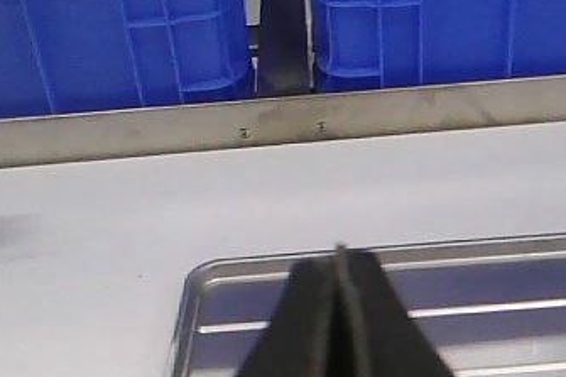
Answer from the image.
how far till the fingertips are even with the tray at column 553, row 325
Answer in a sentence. Along where the gripper points, the separation between its tips and the tray at column 553, row 325 is 24.5 centimetres.
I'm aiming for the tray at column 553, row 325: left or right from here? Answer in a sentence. With the gripper as reference, the tray at column 553, row 325 sits to the right.
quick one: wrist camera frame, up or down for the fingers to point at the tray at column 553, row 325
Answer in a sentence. In the gripper's camera frame, the direction toward the tray at column 553, row 325 is down.
